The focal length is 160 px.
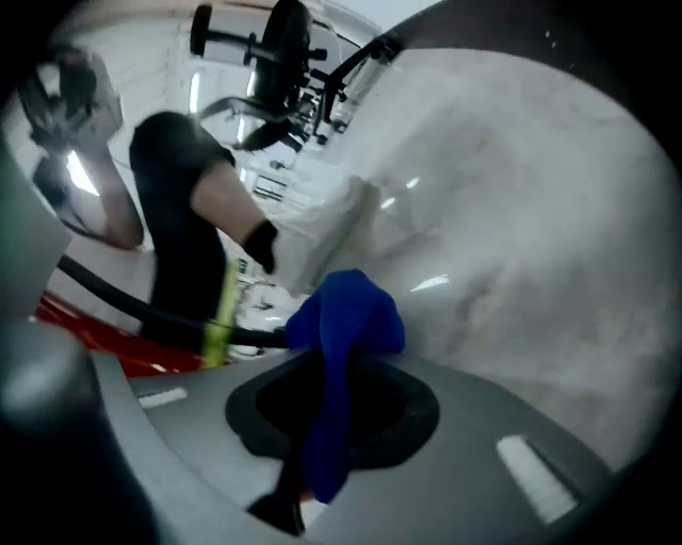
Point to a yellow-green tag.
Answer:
[216,343]

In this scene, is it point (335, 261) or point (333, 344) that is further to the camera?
point (335, 261)

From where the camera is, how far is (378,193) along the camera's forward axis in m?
0.214

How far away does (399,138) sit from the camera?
19.6 cm

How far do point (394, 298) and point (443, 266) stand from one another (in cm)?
5.4

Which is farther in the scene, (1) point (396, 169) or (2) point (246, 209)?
(2) point (246, 209)

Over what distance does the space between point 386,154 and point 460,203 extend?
17.4 cm

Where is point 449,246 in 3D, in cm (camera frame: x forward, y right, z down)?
(11.0, 8.6, -1.7)

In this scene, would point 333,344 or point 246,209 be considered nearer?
point 333,344

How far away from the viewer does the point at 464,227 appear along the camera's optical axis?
3.97 inches

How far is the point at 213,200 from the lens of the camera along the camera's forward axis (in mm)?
233

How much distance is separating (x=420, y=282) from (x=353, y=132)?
527mm

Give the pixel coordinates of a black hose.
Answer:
[118, 301]

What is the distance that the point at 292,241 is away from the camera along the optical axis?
0.956ft

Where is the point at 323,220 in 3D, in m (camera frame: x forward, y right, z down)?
(0.274, -0.026, -0.083)

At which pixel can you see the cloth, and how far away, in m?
(347, 315), 0.100 m

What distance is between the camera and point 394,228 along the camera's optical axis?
16.9cm

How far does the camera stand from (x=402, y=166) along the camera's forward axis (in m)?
0.180

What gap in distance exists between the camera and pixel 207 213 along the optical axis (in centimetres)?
24.3

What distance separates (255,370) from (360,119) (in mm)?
621
